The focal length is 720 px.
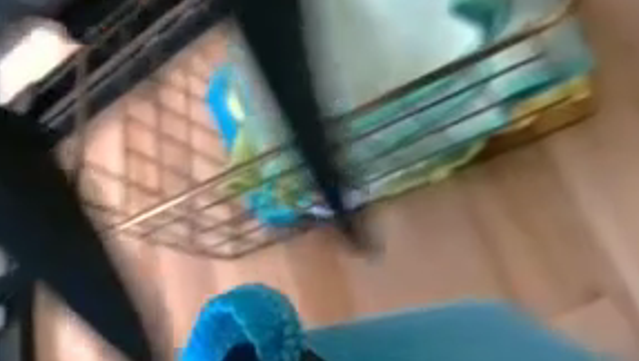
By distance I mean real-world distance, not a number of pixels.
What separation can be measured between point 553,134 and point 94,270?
31.7cm

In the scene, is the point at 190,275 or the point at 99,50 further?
the point at 99,50

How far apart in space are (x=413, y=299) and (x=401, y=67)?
0.13 meters

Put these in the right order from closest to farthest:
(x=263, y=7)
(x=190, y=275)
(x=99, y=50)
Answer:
(x=263, y=7), (x=190, y=275), (x=99, y=50)

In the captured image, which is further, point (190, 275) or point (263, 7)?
point (190, 275)

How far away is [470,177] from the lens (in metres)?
0.43

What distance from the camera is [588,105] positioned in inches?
15.90

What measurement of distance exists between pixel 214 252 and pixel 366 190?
5.04 inches

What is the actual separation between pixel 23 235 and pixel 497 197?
0.31 m

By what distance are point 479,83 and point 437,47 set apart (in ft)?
0.12

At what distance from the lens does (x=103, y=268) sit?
0.495 ft

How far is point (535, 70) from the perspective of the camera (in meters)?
0.35

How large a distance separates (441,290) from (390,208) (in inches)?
2.54

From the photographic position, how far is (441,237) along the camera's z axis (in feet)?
1.38

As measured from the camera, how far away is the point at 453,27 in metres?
0.39

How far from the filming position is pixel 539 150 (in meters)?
0.41

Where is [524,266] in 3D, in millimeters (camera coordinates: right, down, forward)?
(104, 45, 388)

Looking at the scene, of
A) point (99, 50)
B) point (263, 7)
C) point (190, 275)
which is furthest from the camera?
point (99, 50)

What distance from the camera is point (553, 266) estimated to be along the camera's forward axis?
380 millimetres

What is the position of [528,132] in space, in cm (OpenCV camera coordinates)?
(11.0, -2.4, 41.2)

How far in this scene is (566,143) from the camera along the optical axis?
407mm

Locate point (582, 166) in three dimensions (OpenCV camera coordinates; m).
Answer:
(0.133, -0.006, 0.397)
